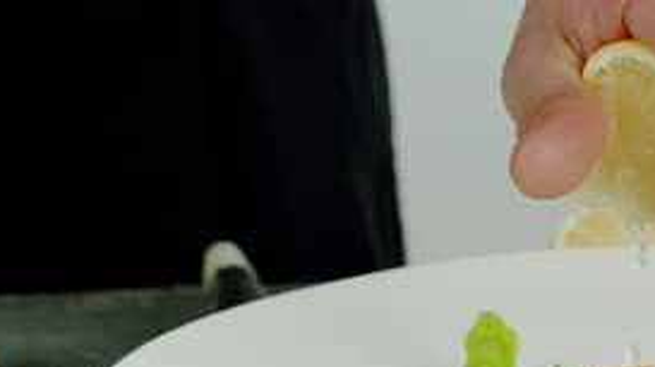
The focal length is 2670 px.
Measured in 3D, the distance from the surface at [322, 339] to the lemon at [641, 135] is 12.1cm.
The z-distance from the camera to the surface at [325, 332] is 78.3cm.
The distance from the camera to the lemon at [641, 135] is 72.1cm.
